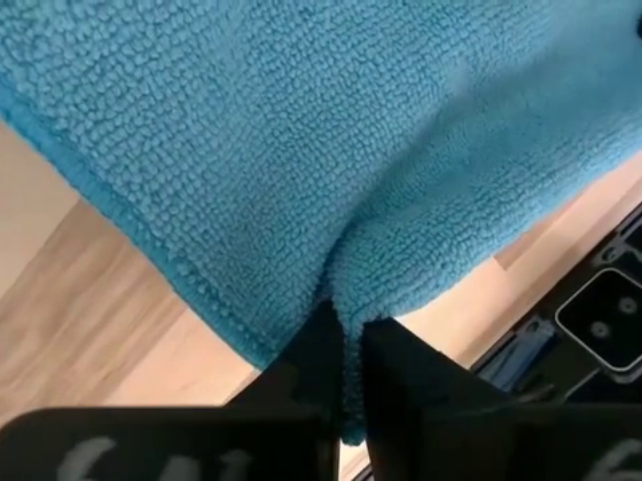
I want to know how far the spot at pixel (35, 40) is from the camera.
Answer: Approx. 82 millimetres.
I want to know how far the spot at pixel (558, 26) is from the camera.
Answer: Approx. 139 millimetres.
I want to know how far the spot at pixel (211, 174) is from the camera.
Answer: Approx. 106 millimetres.
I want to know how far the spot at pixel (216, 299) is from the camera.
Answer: Approx. 109 millimetres.
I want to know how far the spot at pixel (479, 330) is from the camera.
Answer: Approx. 247 millimetres.
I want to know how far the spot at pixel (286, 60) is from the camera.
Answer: Approx. 108 millimetres.
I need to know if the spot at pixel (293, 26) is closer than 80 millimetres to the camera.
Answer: No.
